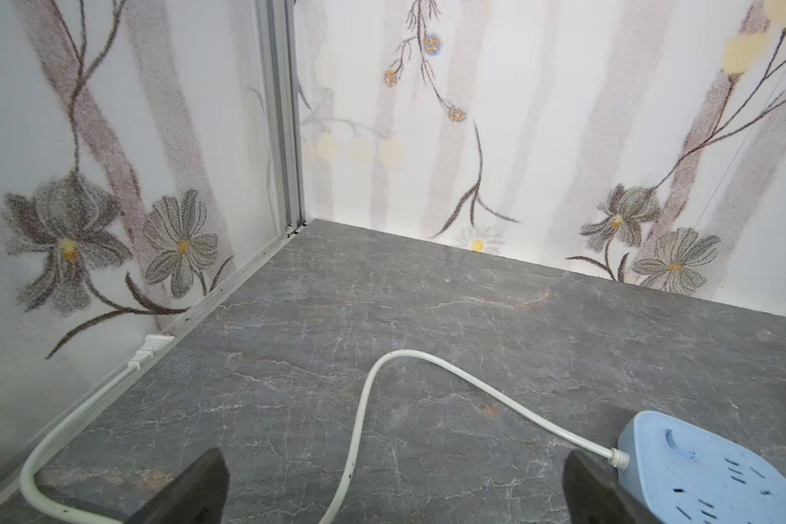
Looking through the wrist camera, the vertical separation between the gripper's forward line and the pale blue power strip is 10.6cm down.
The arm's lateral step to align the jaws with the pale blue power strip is 19.2cm to the right.
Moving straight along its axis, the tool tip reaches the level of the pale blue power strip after 6.2cm.
